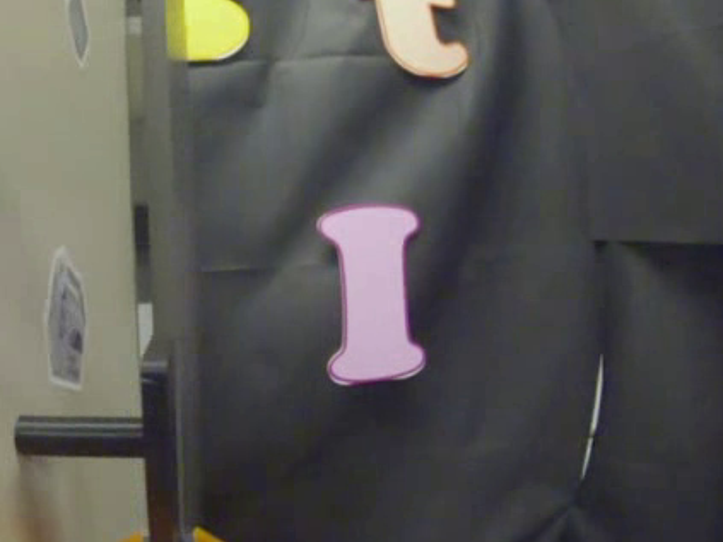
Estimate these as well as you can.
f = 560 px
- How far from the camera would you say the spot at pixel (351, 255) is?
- The camera is 39.6 cm from the spot at pixel (351, 255).
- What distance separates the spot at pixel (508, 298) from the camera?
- 44.2 cm.
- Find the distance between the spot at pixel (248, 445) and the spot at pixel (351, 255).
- Best guess: 18.1 cm.
